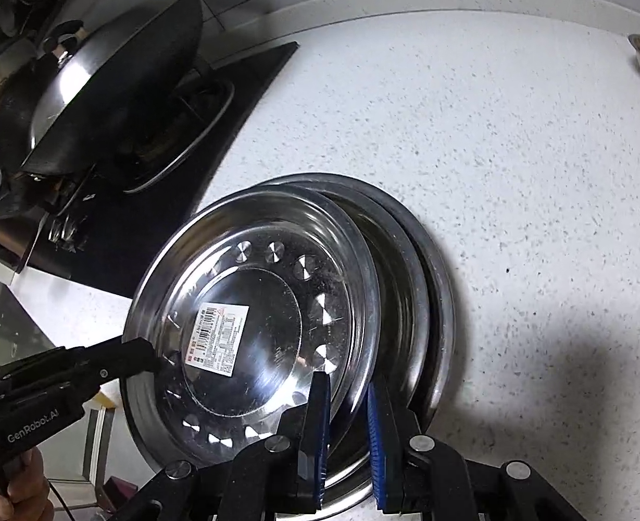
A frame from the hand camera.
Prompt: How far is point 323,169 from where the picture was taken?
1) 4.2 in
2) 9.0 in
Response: 2

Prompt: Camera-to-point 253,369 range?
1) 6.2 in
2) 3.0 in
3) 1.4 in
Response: 1

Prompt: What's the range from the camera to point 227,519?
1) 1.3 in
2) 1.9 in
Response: 2

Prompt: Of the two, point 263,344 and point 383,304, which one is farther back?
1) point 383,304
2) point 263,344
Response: 2

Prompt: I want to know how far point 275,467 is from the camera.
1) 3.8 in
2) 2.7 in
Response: 2

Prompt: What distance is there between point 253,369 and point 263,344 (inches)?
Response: 0.6 in

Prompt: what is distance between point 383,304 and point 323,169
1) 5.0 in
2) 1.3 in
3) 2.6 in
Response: 1

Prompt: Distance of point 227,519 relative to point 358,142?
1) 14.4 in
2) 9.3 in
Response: 2

